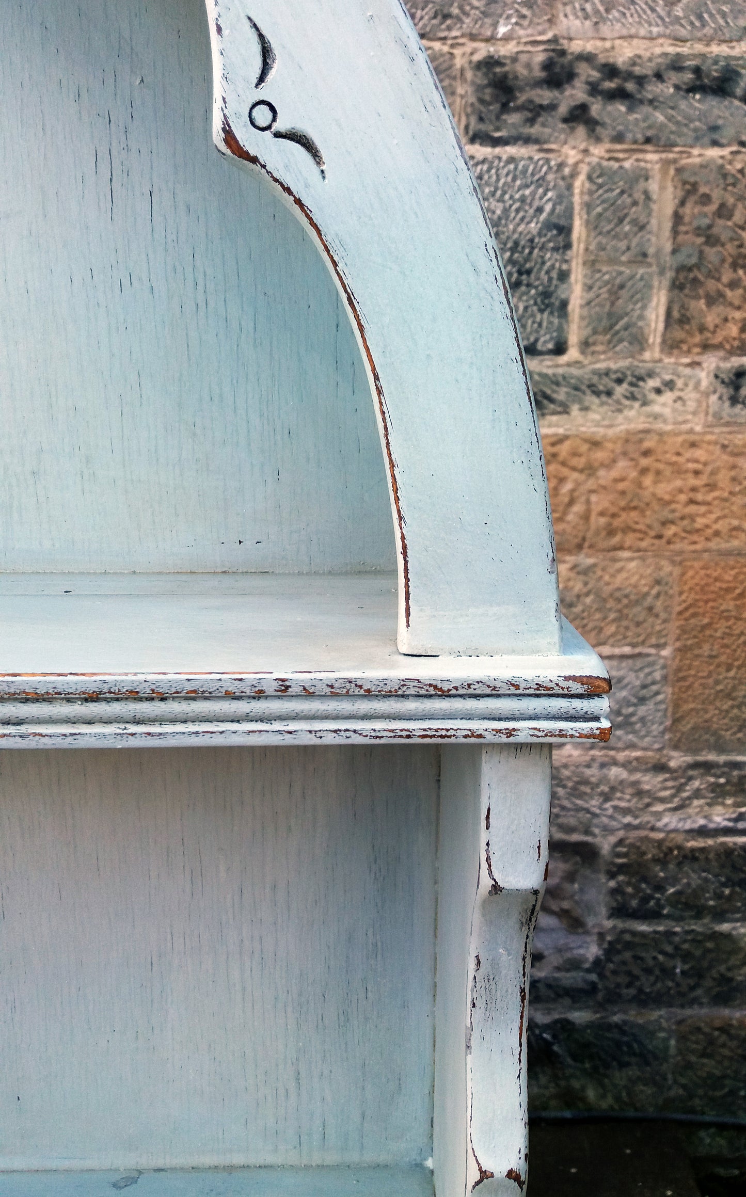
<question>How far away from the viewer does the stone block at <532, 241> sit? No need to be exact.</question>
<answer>2.0 m</answer>
